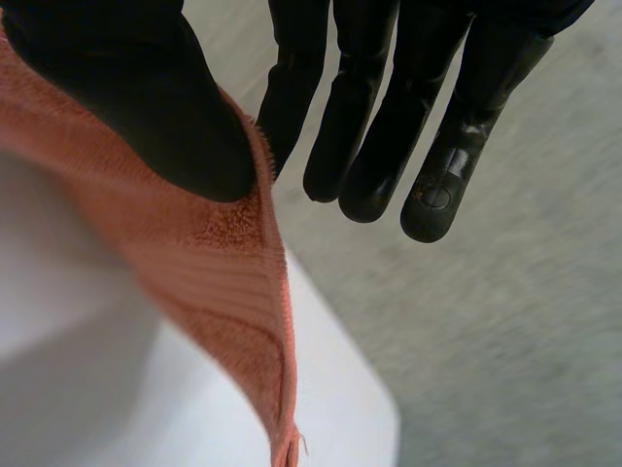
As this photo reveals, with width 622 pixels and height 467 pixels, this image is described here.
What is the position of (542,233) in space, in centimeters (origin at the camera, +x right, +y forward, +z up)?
(36.6, 59.1, -0.6)

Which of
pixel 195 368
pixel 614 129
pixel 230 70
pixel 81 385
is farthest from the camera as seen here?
pixel 230 70

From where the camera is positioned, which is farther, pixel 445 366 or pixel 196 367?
pixel 445 366

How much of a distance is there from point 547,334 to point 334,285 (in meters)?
0.358

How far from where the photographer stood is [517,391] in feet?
2.116

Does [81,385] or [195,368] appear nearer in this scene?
[81,385]

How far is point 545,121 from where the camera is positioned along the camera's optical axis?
0.563 m

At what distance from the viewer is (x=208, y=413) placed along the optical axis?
0.371 meters

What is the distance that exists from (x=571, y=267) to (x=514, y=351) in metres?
0.166

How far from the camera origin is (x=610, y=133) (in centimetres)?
54.0

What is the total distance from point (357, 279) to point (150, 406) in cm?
43.6

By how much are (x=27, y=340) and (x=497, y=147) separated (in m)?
0.625

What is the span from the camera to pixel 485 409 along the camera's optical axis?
0.667m

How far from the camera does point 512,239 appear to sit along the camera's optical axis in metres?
0.606

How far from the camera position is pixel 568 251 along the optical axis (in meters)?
0.582

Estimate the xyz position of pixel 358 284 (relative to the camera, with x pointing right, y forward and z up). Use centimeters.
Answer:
(9.2, 69.9, -9.9)

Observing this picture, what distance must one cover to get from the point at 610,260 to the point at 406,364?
36.2 cm

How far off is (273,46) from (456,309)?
0.557 meters

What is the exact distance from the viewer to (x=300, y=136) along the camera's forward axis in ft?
2.231

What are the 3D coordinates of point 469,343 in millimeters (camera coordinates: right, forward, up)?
(280, 657, -196)

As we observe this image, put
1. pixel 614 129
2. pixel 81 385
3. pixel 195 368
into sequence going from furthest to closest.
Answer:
pixel 614 129 > pixel 195 368 > pixel 81 385

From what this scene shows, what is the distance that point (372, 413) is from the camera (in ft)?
1.968

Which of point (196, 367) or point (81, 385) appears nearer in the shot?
point (81, 385)
